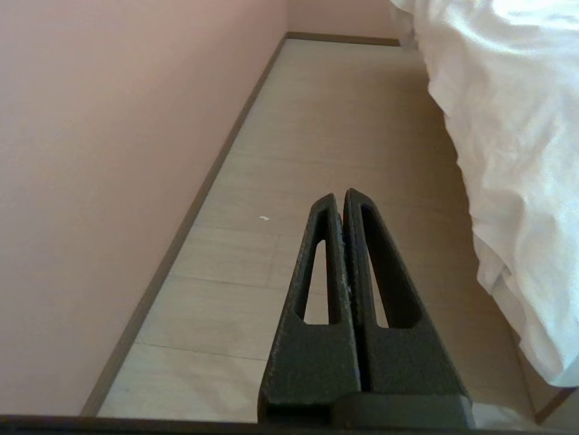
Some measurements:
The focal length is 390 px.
Compute the depth of the spot at pixel (6, 365) in camera coordinates. (in m) -> The spot at pixel (6, 365) sits about 0.554 meters away.
For the log: distance between the spot at pixel (541, 353) and the spot at pixel (571, 215)? (in m) -> roughly 0.155 meters
Tell me which of the spot at pixel (186, 252) and the spot at pixel (541, 353) sits nearer to the lens. -> The closer one is the spot at pixel (541, 353).
From where the camera sits, does the spot at pixel (571, 215) lie nearer than the spot at pixel (403, 59)? True or false? -> true
How far back from the lens is the spot at pixel (566, 168)? (in m) -> 0.408 meters, roughly.
Estimate how far from the lens the spot at pixel (576, 193) is. (in m) -> It's about 0.391 meters away.
